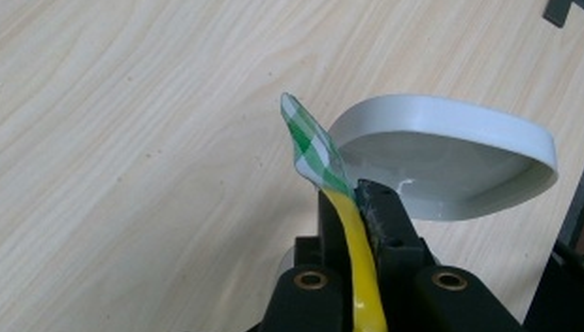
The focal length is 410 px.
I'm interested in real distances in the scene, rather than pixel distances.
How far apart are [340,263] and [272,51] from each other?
0.819ft

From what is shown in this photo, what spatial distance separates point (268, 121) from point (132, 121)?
9.0cm

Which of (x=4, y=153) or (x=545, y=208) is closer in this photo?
(x=4, y=153)

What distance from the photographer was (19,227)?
25.0 cm

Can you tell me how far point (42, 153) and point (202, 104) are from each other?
103 mm

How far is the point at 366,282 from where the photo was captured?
0.075 m

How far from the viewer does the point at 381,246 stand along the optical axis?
7.8 cm

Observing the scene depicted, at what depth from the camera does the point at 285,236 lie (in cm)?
27.2

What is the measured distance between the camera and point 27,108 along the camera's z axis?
0.271 meters

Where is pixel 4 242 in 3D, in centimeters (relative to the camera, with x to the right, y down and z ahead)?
(-16.7, 4.5, 24.6)

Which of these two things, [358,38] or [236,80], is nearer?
[236,80]

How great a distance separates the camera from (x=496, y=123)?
110 mm

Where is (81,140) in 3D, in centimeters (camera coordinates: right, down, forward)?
(-13.3, -1.6, 27.0)

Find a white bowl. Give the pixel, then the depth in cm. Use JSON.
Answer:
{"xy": [445, 151], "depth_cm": 13.6}

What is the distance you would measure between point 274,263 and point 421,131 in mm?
180

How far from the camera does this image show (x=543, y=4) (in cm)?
36.8

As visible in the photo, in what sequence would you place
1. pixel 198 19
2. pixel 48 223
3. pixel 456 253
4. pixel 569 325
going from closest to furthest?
pixel 48 223
pixel 456 253
pixel 198 19
pixel 569 325

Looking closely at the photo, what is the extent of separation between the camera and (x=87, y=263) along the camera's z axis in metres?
0.249
